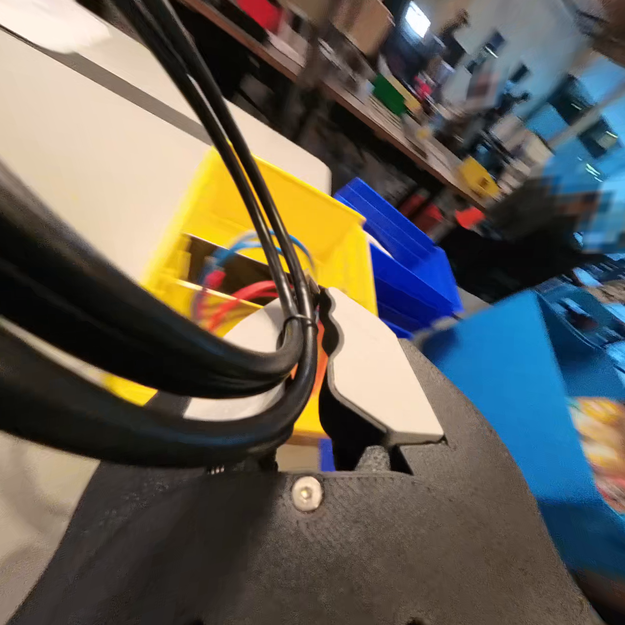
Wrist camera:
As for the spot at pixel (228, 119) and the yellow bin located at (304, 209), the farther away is the yellow bin located at (304, 209).
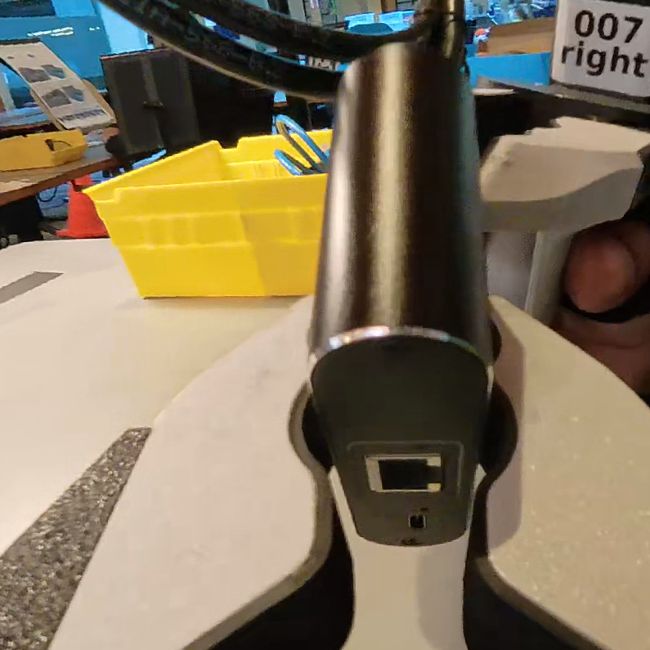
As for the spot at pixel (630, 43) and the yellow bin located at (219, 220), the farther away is the yellow bin located at (219, 220).
